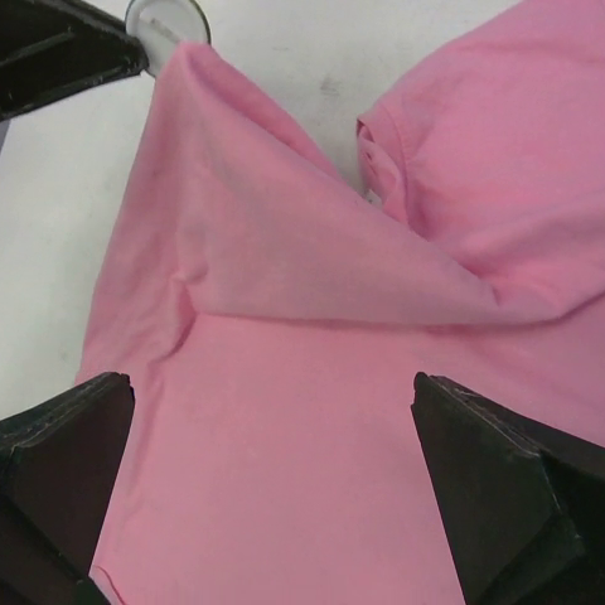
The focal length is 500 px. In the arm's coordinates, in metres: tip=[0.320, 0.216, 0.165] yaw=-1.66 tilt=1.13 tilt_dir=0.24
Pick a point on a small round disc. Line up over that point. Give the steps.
Small round disc: pixel (163, 24)
Spot straight below the gripper: (430, 372)
Offset right in the picture ~ -0.078 m
Offset up in the picture ~ 0.165 m
Picture right, in the arm's axes = (cos(yaw), sin(yaw)) = (cos(-1.66), sin(-1.66)) = (-0.089, -0.996)
Picture up, in the arm's axes = (-sin(yaw), cos(yaw)) = (0.996, -0.089)
Move = offset right * picture right + offset up * picture up = -0.078 * (-0.089, -0.996) + 0.165 * (0.996, -0.089) = (0.171, 0.063) m
Goal = tip + move = (0.320, 0.216) + (0.171, 0.063) = (0.491, 0.279) m
Distance to move = sqrt(0.171**2 + 0.063**2) = 0.182 m
Lined up to begin with (within 0.02 m)? 0.182 >= 0.02, so no
